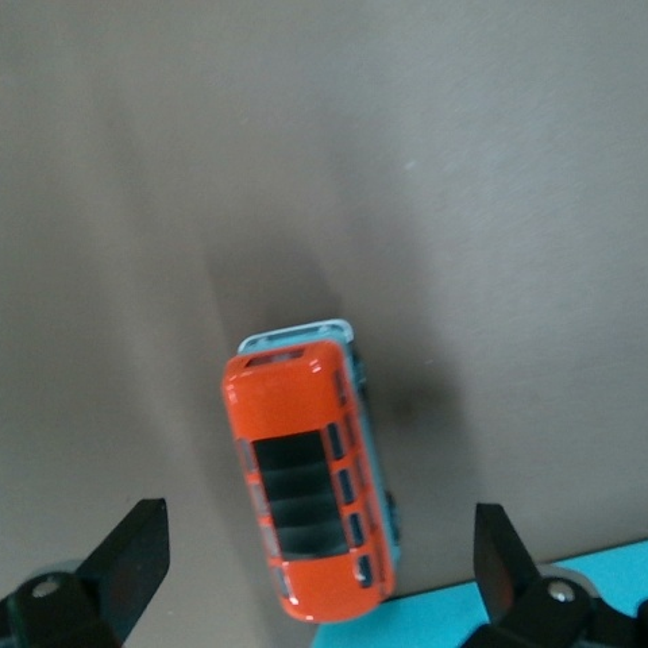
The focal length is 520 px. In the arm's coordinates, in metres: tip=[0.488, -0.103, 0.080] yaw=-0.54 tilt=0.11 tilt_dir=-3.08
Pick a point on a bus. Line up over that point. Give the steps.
Bus: at (315, 483)
Where the gripper would land: (337, 475)
Gap right in the picture ~ -0.008 m
Gap up in the picture ~ -0.004 m
Picture right, in the arm's axes = (cos(yaw), sin(yaw)) = (cos(-0.54), sin(-0.54)) = (0.858, -0.514)
Picture up, in the arm's axes = (-sin(yaw), cos(yaw)) = (0.514, 0.858)
Move = gap right * picture right + gap up * picture up = -0.008 * (0.858, -0.514) + (-0.004) * (0.514, 0.858) = (-0.009, 0.001) m
Target = tip + move = (0.488, -0.103) + (-0.009, 0.001) = (0.479, -0.102) m
Length of the move = sqrt((-0.009)**2 + 0.001**2) = 0.009 m
Lined up before the move (within 0.02 m)? 0.009 < 0.02, so yes
